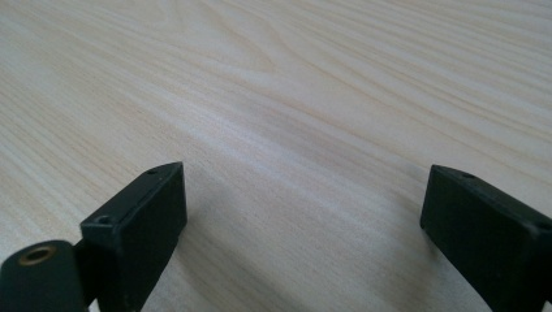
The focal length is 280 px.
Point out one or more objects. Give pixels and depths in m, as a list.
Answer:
- table [293, 117]: 0.123 m

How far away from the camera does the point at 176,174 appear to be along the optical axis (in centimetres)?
7.9

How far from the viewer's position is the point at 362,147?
0.116 meters

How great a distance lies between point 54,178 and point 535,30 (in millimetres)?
239

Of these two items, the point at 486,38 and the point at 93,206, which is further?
the point at 486,38

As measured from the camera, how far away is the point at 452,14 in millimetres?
156

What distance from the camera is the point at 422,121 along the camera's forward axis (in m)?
0.122

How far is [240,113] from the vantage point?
124 millimetres

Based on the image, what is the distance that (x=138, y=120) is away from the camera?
122mm

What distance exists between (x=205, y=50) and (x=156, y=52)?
24 millimetres

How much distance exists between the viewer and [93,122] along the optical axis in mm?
121

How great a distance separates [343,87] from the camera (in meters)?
0.131

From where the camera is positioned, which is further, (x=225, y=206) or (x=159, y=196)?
(x=225, y=206)

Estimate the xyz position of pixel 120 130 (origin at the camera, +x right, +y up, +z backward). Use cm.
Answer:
(-6.6, 1.1, -11.9)

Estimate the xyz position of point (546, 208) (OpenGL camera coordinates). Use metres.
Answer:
(0.099, -0.019, -0.103)

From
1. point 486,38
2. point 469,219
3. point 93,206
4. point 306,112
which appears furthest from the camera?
point 486,38

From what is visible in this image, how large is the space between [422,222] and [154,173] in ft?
0.294
